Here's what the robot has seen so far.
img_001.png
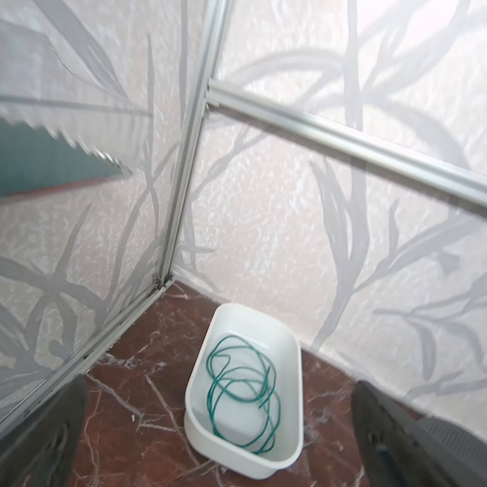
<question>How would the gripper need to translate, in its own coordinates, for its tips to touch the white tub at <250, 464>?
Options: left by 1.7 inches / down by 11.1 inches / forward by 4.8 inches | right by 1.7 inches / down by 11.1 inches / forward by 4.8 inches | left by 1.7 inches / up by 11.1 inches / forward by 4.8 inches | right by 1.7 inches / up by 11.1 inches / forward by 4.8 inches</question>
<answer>right by 1.7 inches / down by 11.1 inches / forward by 4.8 inches</answer>
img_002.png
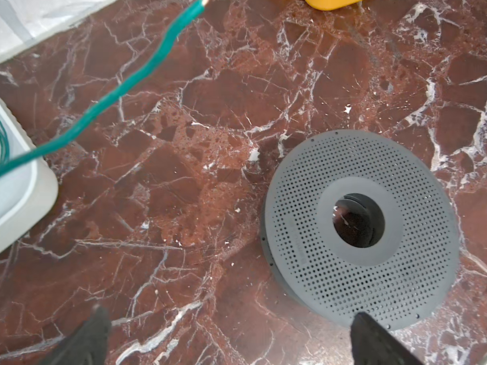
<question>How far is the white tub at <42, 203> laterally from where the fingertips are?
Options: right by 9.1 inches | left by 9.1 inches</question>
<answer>left by 9.1 inches</answer>
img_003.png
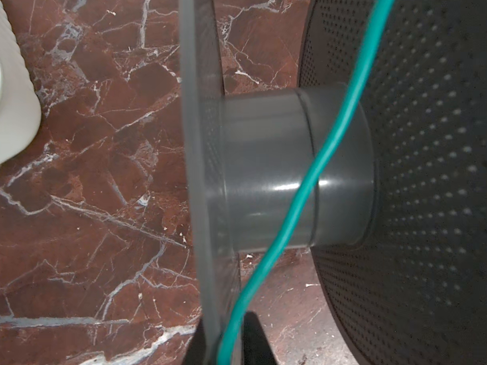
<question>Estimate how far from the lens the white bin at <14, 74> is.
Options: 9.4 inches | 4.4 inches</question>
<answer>9.4 inches</answer>
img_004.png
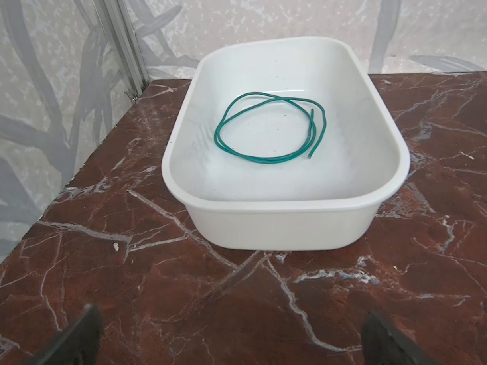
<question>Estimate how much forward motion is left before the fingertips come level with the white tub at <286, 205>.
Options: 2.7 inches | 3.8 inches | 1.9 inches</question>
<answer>2.7 inches</answer>
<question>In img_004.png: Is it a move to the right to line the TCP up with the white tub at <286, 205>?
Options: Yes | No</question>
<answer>Yes</answer>
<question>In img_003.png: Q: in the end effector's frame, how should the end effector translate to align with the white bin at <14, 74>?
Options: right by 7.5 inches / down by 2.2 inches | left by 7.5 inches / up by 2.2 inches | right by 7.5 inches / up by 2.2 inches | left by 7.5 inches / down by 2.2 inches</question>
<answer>left by 7.5 inches / up by 2.2 inches</answer>
